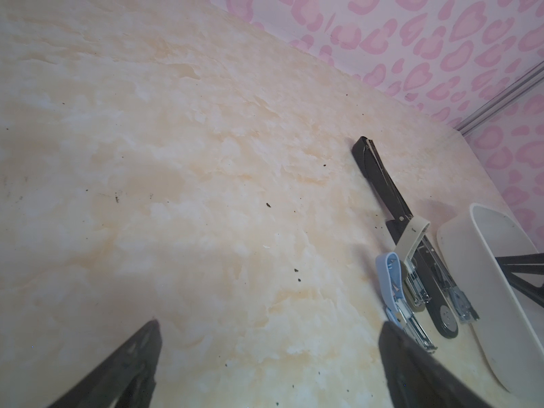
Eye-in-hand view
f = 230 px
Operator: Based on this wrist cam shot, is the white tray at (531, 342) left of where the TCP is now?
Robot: no
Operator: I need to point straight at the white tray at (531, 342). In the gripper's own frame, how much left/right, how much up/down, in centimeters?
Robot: right 29.0 cm; down 14.9 cm
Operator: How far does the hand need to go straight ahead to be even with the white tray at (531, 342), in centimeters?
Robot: around 9.4 cm
